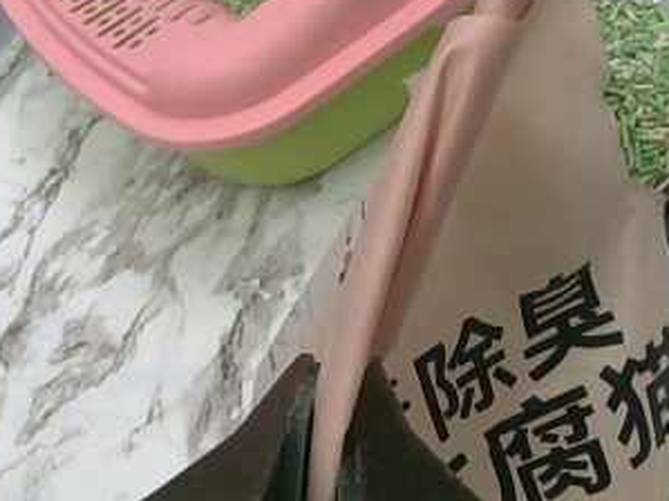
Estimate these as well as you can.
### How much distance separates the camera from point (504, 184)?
162 mm

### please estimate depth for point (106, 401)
419 mm

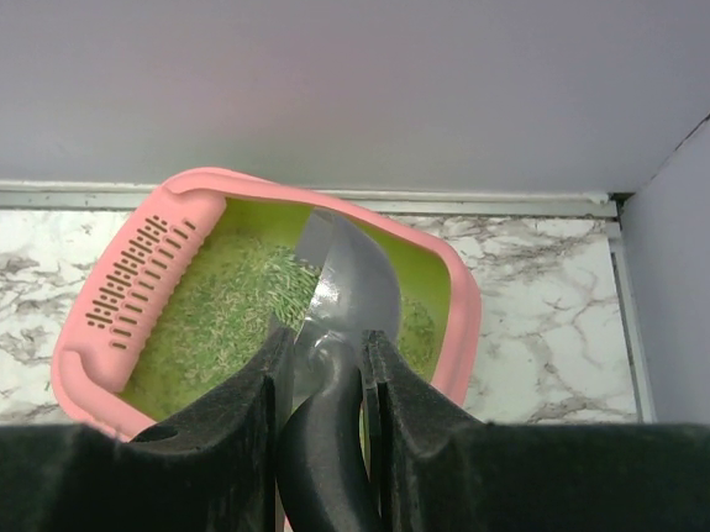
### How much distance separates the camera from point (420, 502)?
52 mm

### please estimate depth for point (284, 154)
544 mm

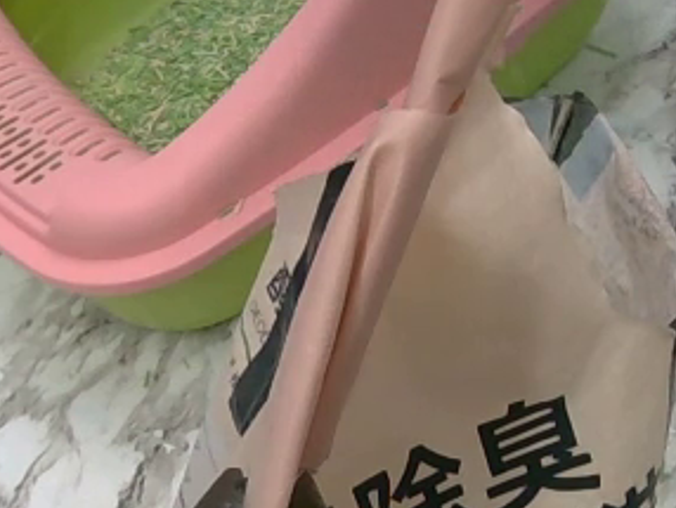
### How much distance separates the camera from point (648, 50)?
504 mm

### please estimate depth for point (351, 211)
107 mm

